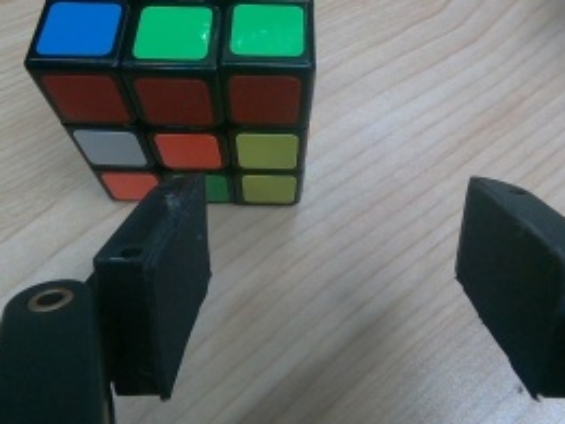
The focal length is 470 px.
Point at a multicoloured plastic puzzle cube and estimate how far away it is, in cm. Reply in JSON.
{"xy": [169, 61], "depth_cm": 8.9}
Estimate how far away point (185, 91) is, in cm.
9.4
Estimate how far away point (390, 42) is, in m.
0.172
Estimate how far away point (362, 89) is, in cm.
16.1
